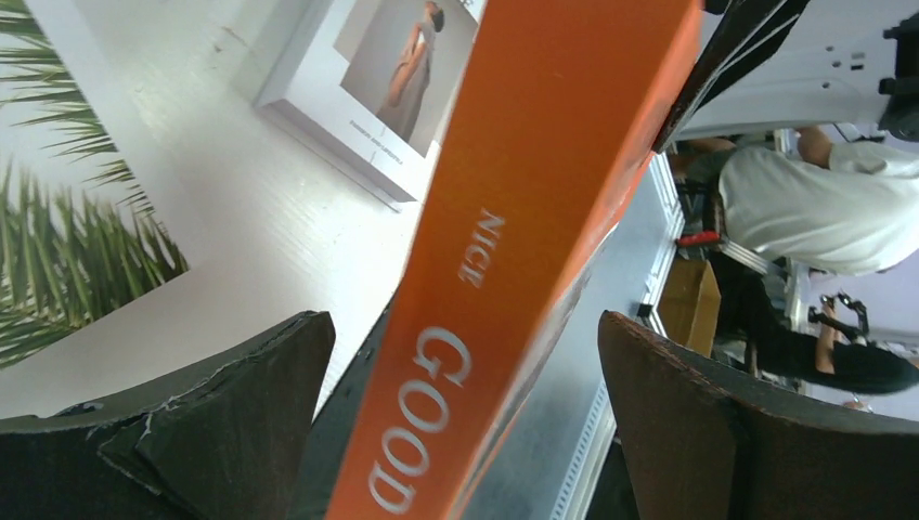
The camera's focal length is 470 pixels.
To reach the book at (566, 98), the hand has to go right.
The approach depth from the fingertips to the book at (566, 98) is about 17 mm.
